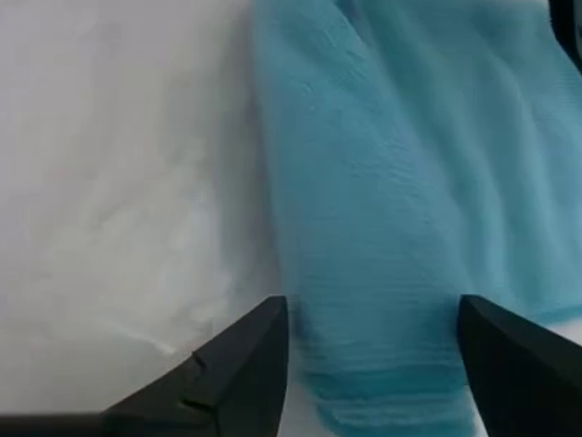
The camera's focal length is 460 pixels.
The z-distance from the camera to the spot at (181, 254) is 131 millimetres.
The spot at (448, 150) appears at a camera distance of 175 millimetres.
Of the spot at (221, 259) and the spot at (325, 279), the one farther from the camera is the spot at (221, 259).
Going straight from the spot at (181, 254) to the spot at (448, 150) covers 108 millimetres.
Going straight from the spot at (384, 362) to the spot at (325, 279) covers 24 millimetres.
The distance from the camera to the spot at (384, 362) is 106 millimetres.
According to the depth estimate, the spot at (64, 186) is 126 millimetres from the camera.
